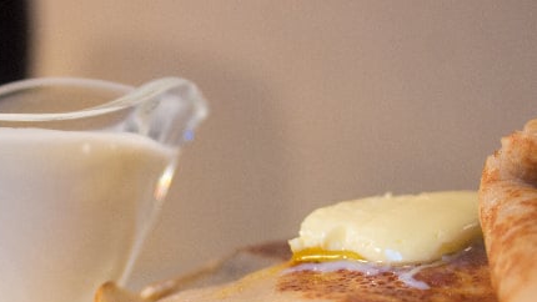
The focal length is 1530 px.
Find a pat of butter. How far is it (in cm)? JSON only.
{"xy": [391, 228], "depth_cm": 32.1}
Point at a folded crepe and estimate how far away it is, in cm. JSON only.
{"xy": [512, 240], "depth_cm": 28.6}
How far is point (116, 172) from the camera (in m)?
0.364
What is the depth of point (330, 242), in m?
0.330
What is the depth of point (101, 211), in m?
0.364
